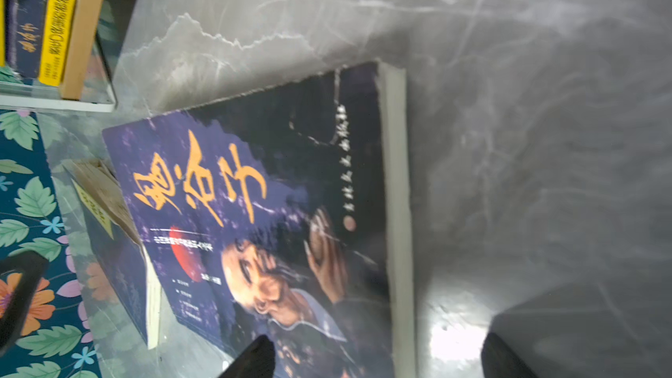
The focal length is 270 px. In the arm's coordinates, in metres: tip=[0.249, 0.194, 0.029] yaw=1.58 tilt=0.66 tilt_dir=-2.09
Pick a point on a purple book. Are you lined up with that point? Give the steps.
Purple book: at (266, 221)
Spot straight below the gripper: (383, 335)
Error right in the picture ≈ -0.060 m
Error up in the picture ≈ 0.035 m
Picture right, in the arm's axes = (cos(yaw), sin(yaw)) = (cos(1.58), sin(1.58)) = (-0.009, 1.000)
Picture up, in the arm's axes = (-sin(yaw), cos(yaw)) = (-1.000, -0.009)
Move = error right × picture right + error up × picture up = -0.060 × (-0.009, 1.000) + 0.035 × (-1.000, -0.009) = (-0.034, -0.060) m
New position = tip + move = (0.249, 0.194) + (-0.034, -0.060) = (0.215, 0.134) m
Distance to move = √((-0.034)² + (-0.060)²) = 0.069 m
Lined up (within 0.02 m)? 0.069 ≥ 0.02, so no
